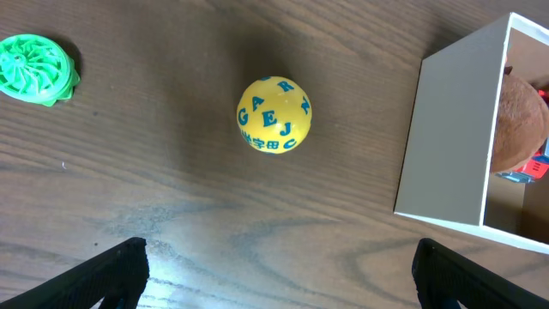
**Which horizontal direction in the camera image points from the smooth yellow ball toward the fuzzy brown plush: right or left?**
right

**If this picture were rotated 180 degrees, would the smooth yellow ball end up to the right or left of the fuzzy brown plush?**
right

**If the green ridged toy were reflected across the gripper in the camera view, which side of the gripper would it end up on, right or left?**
right

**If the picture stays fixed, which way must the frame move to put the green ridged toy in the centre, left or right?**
left

